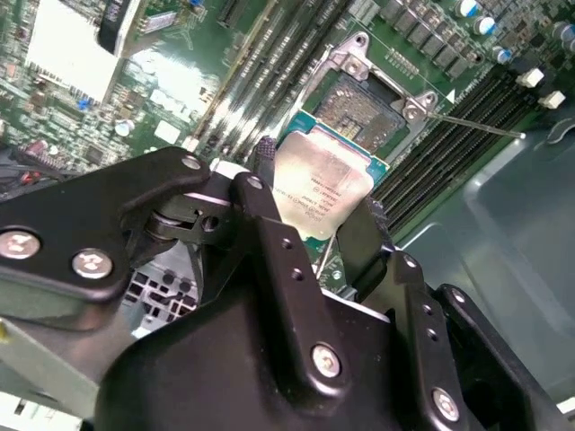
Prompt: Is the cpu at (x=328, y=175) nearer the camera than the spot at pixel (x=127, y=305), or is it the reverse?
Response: The cpu at (x=328, y=175).

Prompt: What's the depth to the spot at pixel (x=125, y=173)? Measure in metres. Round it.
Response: 0.09 metres.

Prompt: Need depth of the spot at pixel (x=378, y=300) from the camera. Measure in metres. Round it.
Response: 0.11 metres.

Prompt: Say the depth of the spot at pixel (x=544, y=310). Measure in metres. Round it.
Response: 0.16 metres.

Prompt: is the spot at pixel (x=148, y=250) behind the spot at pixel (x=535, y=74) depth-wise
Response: No.

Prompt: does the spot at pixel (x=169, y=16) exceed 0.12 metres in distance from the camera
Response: Yes.

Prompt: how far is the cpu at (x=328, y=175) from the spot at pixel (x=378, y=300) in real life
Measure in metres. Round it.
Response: 0.06 metres.

